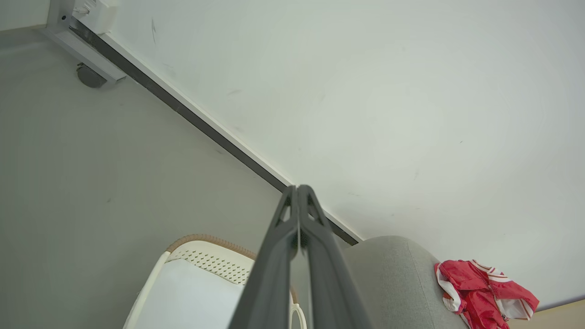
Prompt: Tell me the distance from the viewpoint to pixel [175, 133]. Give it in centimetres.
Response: 68.4 centimetres

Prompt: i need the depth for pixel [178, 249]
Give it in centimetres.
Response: 38.0 centimetres

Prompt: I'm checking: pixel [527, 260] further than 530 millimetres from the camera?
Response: yep

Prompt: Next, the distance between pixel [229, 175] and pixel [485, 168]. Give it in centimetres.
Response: 87.2 centimetres

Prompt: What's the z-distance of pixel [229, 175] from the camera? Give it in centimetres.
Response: 75.1 centimetres

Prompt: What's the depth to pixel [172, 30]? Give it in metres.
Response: 0.591 metres

